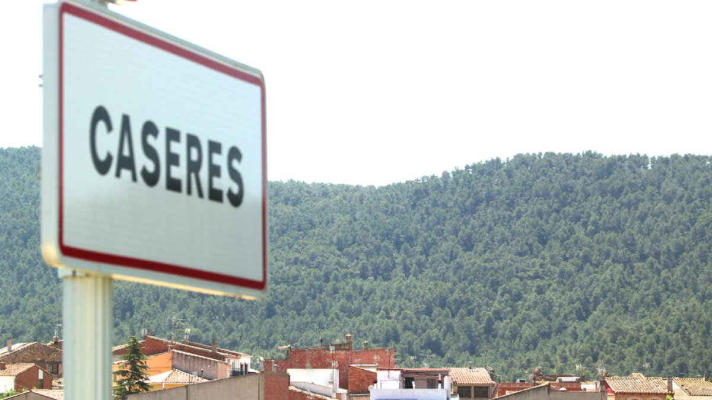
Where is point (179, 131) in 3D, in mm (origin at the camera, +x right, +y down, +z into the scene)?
(-414, -161, 3043)

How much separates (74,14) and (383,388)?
65312 millimetres

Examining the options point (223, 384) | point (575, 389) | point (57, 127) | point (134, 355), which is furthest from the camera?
point (575, 389)

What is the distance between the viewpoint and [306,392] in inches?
2574

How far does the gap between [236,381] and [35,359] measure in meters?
31.6

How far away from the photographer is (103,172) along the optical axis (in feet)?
9.20

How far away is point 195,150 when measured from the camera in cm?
307

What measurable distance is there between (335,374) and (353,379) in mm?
1332

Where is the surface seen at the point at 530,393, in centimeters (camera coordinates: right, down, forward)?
(732, 813, 5434)

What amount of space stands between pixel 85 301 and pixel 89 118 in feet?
1.42

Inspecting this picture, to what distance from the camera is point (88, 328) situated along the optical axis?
295cm

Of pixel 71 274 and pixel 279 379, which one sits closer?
pixel 71 274

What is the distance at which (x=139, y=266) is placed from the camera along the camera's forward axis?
292 centimetres

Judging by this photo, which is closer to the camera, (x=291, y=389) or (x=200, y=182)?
(x=200, y=182)

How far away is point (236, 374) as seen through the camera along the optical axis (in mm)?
58500

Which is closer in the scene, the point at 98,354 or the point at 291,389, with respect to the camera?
the point at 98,354

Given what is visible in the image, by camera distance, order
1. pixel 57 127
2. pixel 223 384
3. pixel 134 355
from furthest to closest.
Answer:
pixel 134 355 → pixel 223 384 → pixel 57 127

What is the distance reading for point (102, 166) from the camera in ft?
9.18

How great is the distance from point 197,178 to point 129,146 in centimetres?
24

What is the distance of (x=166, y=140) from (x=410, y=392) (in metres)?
63.0

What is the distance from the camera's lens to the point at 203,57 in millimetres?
3209

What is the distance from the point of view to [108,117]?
2859mm

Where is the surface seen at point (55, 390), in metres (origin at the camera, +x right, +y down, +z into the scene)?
(-13.92, 8.82, 60.09)
